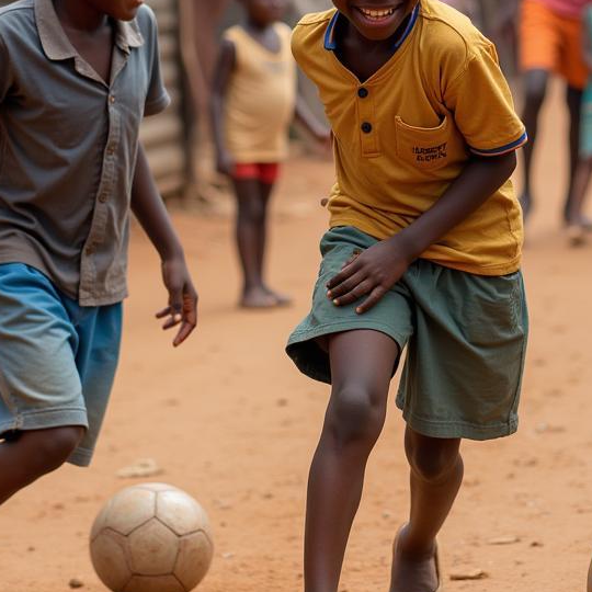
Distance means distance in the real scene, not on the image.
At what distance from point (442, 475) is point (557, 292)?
9.48m

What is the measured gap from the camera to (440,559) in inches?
339

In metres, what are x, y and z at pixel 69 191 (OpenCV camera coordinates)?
(-0.54, -0.25, 8.19)

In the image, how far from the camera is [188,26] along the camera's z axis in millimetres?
24114

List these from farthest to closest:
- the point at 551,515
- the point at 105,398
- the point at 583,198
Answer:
the point at 583,198 > the point at 551,515 > the point at 105,398

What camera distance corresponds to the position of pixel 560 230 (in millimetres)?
21022

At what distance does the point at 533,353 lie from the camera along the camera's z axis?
48.5ft

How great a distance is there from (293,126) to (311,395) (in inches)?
617

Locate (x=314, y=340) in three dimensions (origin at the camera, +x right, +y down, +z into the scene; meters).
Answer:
(0.04, 0.10, 7.38)

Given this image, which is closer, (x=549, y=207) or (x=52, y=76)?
(x=52, y=76)

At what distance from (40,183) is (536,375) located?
6.10 meters

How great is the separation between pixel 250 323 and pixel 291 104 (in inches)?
51.8

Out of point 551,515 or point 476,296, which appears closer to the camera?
point 476,296

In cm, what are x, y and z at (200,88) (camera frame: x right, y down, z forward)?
(-68, -146, 2420)

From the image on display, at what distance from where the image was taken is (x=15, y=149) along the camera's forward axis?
816 centimetres

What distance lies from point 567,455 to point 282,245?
31.9ft

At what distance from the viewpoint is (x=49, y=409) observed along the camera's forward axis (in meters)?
7.90

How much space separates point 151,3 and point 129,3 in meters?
15.2

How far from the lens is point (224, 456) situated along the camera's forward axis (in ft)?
39.1

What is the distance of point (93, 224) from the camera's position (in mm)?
8242

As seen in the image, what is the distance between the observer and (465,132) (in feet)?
24.2

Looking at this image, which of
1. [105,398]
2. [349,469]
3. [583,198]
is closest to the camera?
[349,469]

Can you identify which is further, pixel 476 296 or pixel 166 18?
pixel 166 18
